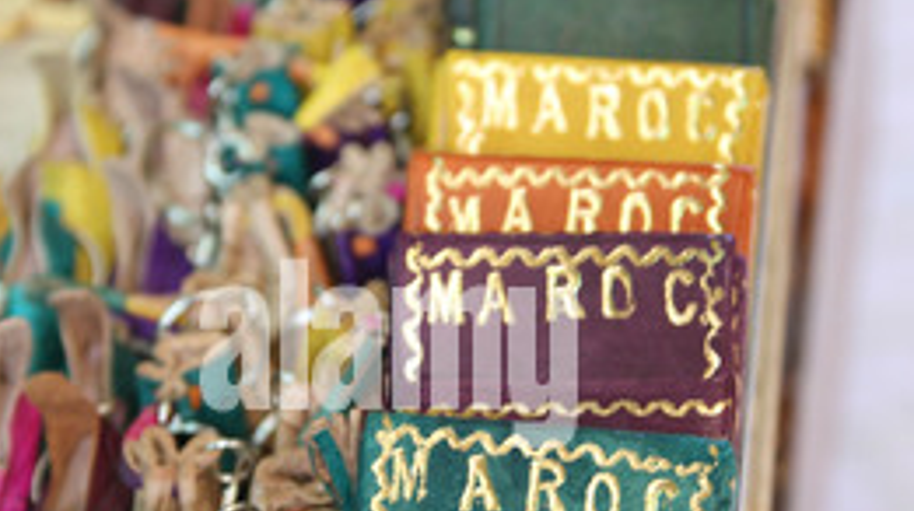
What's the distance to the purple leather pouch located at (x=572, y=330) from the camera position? about 56.6 centimeters
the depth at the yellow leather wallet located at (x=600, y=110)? about 63.1 centimeters
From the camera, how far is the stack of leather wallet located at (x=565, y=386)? about 56.1 centimeters
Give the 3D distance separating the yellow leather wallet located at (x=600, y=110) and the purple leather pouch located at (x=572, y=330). about 8.5 centimeters
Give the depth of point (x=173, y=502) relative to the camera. about 58.0 centimeters
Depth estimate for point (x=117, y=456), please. about 60.7 centimeters
